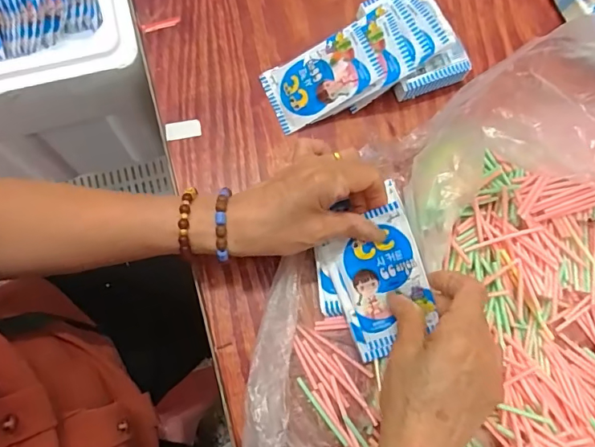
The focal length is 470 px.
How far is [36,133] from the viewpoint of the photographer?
50.9 cm

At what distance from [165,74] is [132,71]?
0.04 metres

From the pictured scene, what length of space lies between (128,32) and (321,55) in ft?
0.62

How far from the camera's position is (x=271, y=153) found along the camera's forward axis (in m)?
0.43

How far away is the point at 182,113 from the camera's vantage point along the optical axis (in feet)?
1.45

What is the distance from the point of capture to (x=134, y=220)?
33.7 cm

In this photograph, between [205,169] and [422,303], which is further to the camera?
[205,169]

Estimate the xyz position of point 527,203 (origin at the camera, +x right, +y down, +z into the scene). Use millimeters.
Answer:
(189, -16, 390)

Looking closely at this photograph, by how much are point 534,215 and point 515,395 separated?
0.14 m

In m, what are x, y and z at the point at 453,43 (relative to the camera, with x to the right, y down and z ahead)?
(0.147, -0.169, 0.446)

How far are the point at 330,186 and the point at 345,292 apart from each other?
3.86 inches

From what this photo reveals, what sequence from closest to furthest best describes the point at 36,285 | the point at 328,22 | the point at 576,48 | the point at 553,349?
the point at 576,48 < the point at 553,349 < the point at 36,285 < the point at 328,22

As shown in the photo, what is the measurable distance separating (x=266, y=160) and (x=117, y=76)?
0.574 ft

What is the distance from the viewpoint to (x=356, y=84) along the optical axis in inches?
16.69

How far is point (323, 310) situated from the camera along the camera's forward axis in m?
0.38

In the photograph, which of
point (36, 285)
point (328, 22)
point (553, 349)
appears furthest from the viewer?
point (328, 22)

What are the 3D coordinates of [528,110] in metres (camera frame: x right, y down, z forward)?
(0.165, -0.080, 0.339)

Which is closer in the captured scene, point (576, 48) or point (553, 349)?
point (576, 48)

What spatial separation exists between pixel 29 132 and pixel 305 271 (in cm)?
34.5

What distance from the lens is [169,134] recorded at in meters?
0.44

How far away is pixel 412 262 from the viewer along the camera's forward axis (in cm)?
36.3

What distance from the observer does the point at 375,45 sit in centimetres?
42.1

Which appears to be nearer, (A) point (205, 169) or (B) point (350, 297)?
(B) point (350, 297)
